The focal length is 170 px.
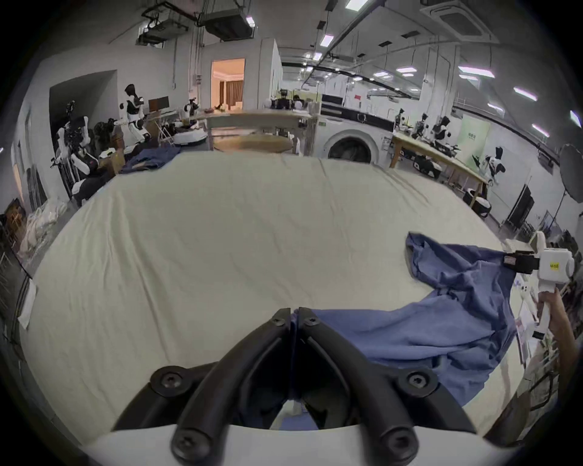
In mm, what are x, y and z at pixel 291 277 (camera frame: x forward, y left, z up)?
(276, 0, -72)

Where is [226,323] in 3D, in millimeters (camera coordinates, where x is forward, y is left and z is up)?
(206, 89, -123)

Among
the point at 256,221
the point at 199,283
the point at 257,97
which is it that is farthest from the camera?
the point at 257,97

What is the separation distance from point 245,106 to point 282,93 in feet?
12.086

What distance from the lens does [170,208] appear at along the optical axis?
370mm

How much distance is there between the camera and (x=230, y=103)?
4639mm

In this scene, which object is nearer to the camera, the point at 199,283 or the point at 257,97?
the point at 199,283

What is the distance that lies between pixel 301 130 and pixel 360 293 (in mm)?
1372

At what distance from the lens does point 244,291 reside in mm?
247

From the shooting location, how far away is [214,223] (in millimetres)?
351

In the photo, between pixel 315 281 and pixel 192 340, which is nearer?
pixel 192 340

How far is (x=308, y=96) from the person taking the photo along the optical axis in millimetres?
5427

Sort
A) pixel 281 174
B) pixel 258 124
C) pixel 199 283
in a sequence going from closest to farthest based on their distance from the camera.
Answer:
pixel 199 283 < pixel 281 174 < pixel 258 124

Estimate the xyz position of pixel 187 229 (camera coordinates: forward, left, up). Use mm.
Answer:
(325, 221, 8)

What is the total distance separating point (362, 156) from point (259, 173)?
0.984 meters

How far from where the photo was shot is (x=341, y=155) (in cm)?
117.9

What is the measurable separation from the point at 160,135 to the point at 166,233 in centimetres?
438.3

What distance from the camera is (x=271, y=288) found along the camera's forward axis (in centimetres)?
25.6

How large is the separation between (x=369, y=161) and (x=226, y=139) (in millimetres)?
1367

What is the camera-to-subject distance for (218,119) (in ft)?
3.472

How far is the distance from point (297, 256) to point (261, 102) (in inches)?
238.62

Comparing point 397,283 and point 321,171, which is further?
point 321,171

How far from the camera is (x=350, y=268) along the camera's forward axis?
0.988 ft
